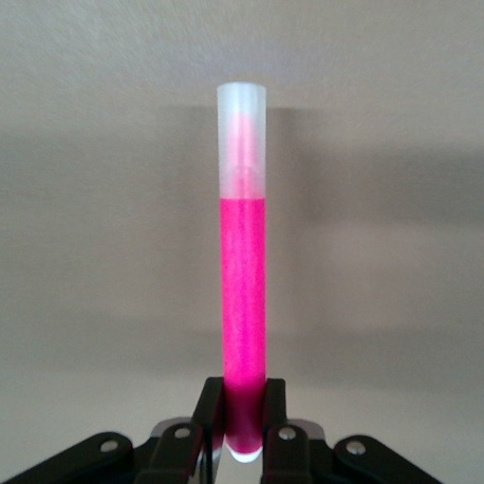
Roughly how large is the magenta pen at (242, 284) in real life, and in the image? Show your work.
Physical size ≈ 12.6 cm
Opposite edges: (242, 82), (242, 461)
Size in the image = 461 - 82 = 379 px
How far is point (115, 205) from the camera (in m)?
0.18
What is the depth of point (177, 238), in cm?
18.5
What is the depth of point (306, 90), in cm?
16.0
